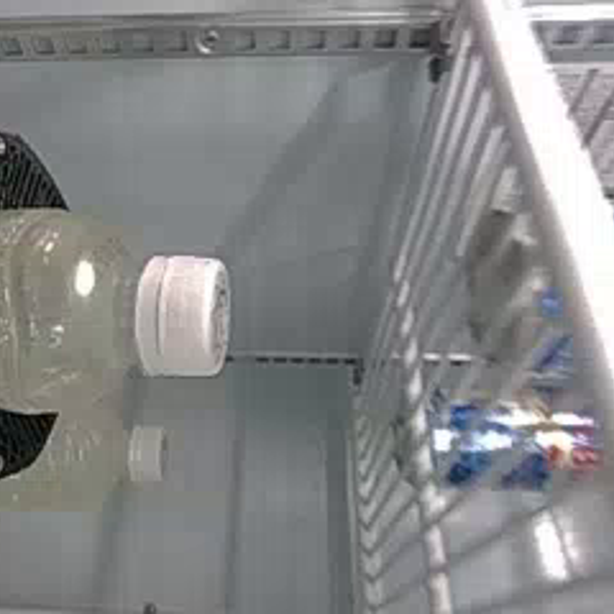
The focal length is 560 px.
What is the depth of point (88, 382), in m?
0.144
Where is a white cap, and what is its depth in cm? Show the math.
Pixel: (185, 303)
Edges: (182, 257), (182, 374)
Size in pixels = 374 - 257 = 117 px
Physical size ≈ 3.1 cm
Depth = focal length * physical size / size in pixels = 560 * 3.1 / 117 = 14.8 cm
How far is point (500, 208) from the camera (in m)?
0.166
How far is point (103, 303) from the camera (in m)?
0.138
